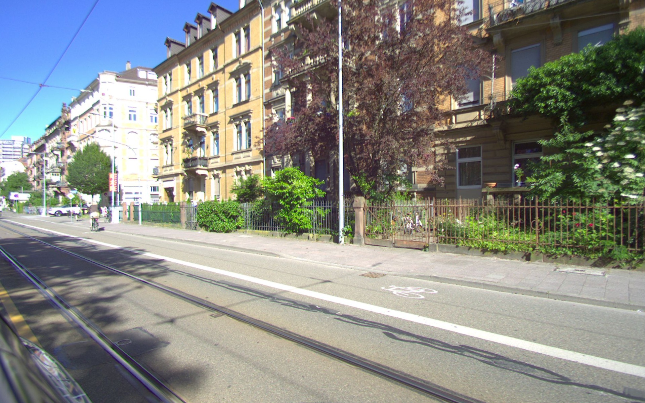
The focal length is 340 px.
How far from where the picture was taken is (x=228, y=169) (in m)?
26.9

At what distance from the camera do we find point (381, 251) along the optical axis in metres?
9.73

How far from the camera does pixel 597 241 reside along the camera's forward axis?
278 inches

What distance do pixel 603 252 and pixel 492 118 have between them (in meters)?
7.26

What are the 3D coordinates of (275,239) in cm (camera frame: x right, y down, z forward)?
(-161, 146, 1280)

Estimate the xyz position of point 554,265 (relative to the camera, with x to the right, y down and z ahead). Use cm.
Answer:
(500, 133, 709)

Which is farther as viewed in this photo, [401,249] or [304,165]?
[304,165]

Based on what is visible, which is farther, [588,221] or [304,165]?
[304,165]

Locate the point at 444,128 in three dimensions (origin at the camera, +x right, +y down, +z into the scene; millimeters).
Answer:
(5703, -3151, 15022)

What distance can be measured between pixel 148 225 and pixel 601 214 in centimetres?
2369

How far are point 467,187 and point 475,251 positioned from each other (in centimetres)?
678

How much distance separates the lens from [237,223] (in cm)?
1556

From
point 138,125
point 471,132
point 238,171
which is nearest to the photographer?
point 471,132

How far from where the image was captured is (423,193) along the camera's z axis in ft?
52.2

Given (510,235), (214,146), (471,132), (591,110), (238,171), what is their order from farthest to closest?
(214,146), (238,171), (471,132), (591,110), (510,235)

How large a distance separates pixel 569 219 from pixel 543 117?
5.81m

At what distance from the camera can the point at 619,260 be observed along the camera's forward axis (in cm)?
674

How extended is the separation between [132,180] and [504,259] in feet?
175

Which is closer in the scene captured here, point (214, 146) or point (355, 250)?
point (355, 250)

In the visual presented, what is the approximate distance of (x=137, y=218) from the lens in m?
24.9

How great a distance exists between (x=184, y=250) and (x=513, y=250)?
954 cm

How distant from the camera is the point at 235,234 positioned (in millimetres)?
14939

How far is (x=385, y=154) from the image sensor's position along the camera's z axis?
33.8 feet
